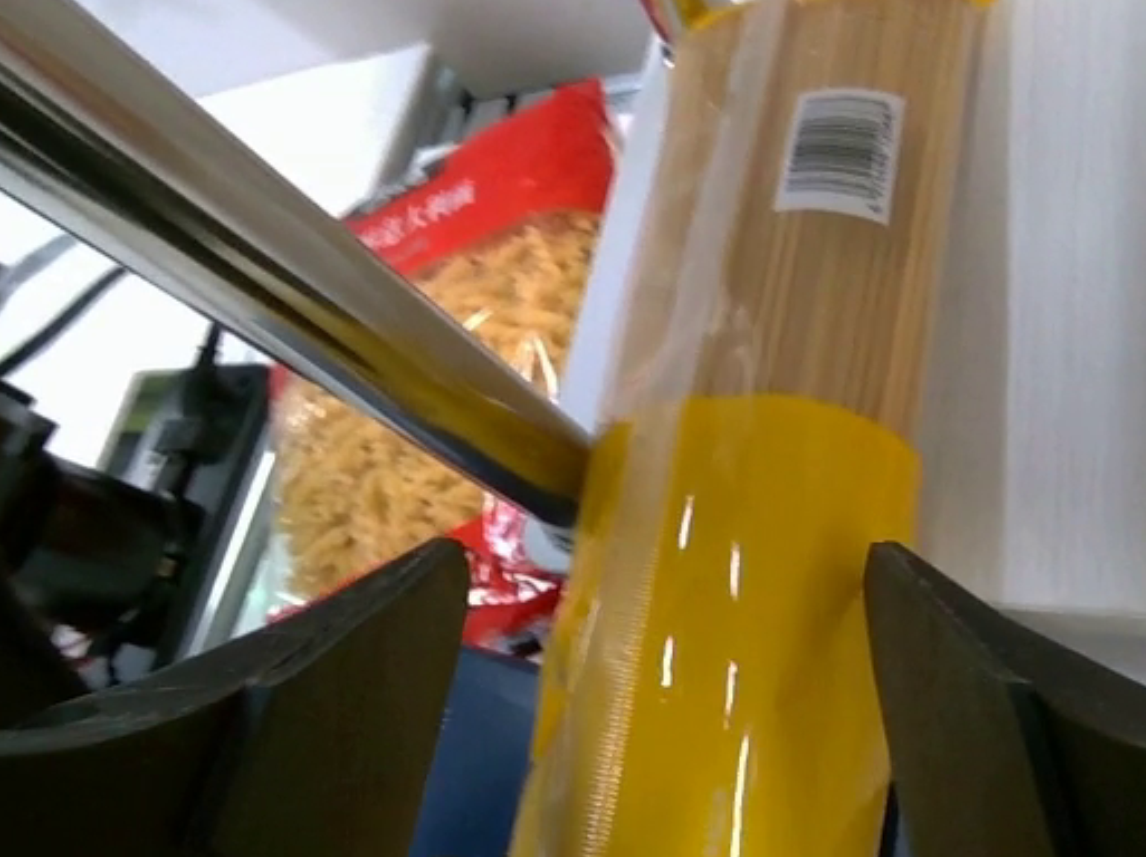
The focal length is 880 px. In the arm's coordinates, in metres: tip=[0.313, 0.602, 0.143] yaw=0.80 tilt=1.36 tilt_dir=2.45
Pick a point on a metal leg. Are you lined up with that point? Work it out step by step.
Metal leg: pixel (300, 297)
Going straight down, the gripper lands at: (670, 565)
Offset right in the image: about -0.041 m
Offset up in the image: about 0.031 m
Image right, in the arm's axes = (cos(yaw), sin(yaw)) = (cos(0.80), sin(0.80)) = (0.697, 0.717)
Image up, in the arm's axes = (-sin(yaw), cos(yaw)) = (-0.717, 0.697)
Move = offset right * image right + offset up * image up = -0.041 * (0.697, 0.717) + 0.031 * (-0.717, 0.697) = (-0.051, -0.008) m
Target = tip + move = (0.313, 0.602) + (-0.051, -0.008) = (0.262, 0.594) m
Distance to move = sqrt((-0.051)^2 + (-0.008)^2) = 0.052 m
Lined up (within 0.02 m)? 0.052 >= 0.02, so no
